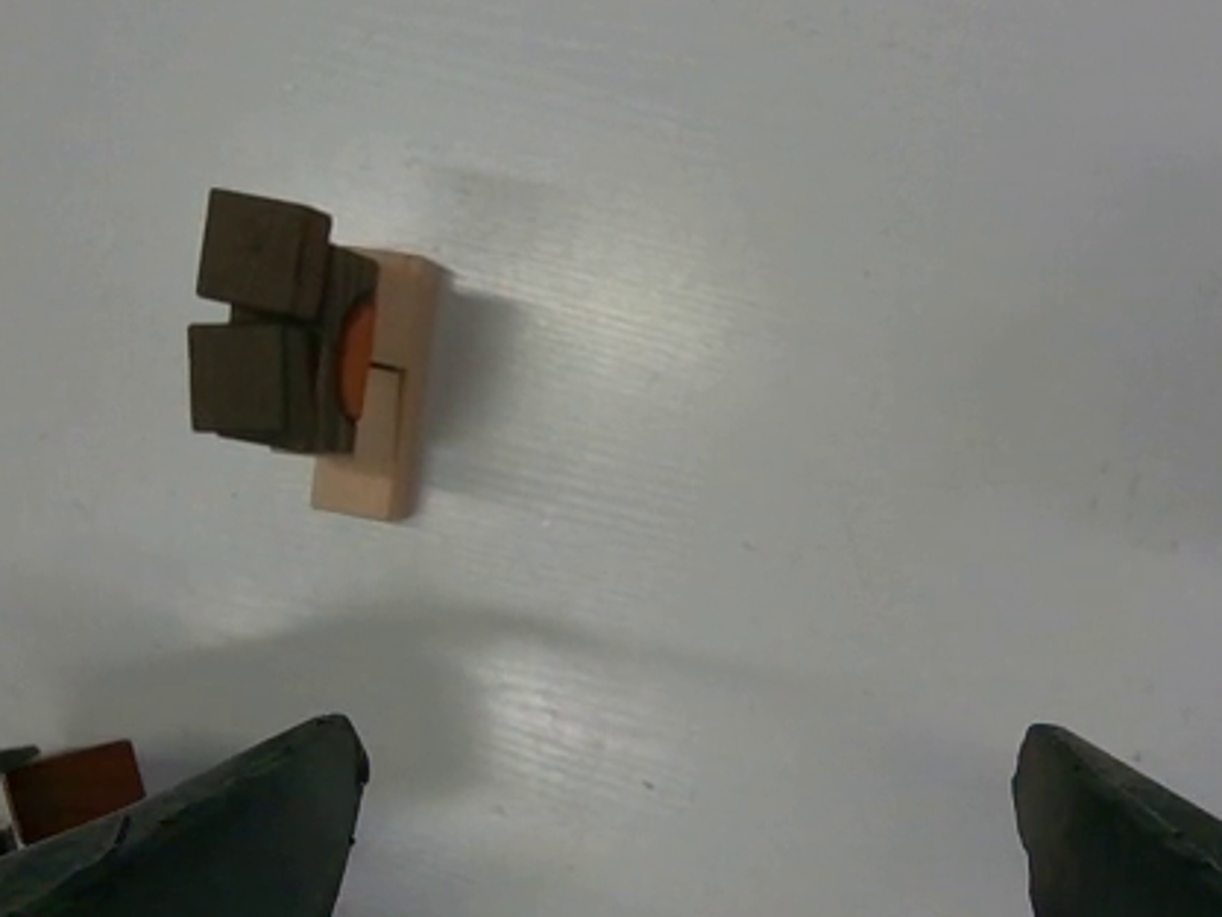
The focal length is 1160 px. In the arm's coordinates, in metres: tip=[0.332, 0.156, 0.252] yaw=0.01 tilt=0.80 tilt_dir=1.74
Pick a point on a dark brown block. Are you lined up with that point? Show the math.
Dark brown block: pixel (268, 244)
Spot straight below the gripper: (830, 595)
Error right in the image ~ -0.145 m
Error up in the image ~ 0.100 m
Image right, in the arm's axes = (cos(yaw), sin(yaw)) = (cos(0.01), sin(0.01)) = (1.000, 0.010)
Image up, in the arm's axes = (-sin(yaw), cos(yaw)) = (-0.010, 1.000)
Move = error right * image right + error up * image up = -0.145 * (1.000, 0.010) + 0.100 * (-0.010, 1.000) = (-0.146, 0.099) m
Goal = tip + move = (0.332, 0.156) + (-0.146, 0.099) = (0.186, 0.255) m
Distance to move = sqrt((-0.146)**2 + 0.099**2) = 0.176 m
Lined up (within 0.02 m)? 0.176 >= 0.02, so no
